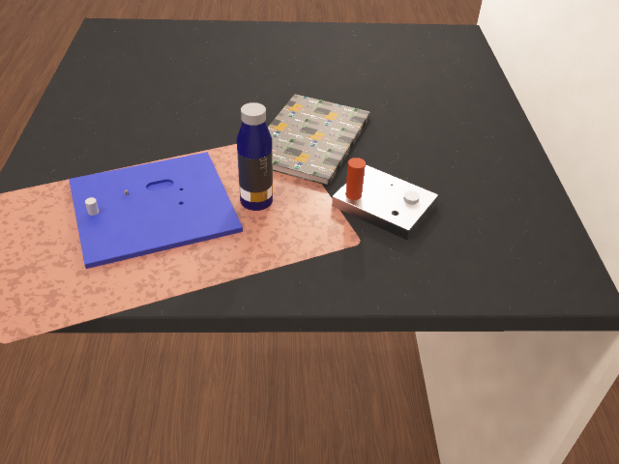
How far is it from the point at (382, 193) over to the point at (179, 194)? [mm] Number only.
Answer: 274
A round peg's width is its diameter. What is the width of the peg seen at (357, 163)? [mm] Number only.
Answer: 23
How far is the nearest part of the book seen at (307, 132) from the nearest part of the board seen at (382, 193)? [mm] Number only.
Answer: 27
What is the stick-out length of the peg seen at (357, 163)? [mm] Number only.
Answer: 53
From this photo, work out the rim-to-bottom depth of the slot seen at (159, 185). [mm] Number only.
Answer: 5
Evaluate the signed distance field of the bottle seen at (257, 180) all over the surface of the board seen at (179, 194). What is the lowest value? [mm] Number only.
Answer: 14
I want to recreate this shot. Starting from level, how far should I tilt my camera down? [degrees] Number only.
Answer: 43
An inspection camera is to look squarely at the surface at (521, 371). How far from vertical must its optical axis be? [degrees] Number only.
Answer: 90
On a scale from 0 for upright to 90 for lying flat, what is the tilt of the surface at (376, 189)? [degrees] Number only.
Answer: 90
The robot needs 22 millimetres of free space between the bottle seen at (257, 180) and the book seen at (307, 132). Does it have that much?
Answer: yes
